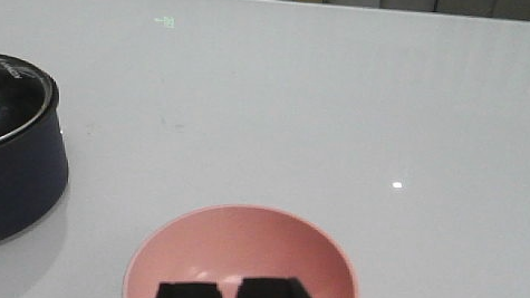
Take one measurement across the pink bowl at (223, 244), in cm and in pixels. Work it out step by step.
Real span ≈ 13.3 cm
Edge pixels: (127, 269), (352, 269)
Apparent span = 352 - 127 = 225 px
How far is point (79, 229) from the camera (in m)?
0.438
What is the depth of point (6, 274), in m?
0.401
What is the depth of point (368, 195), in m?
0.467
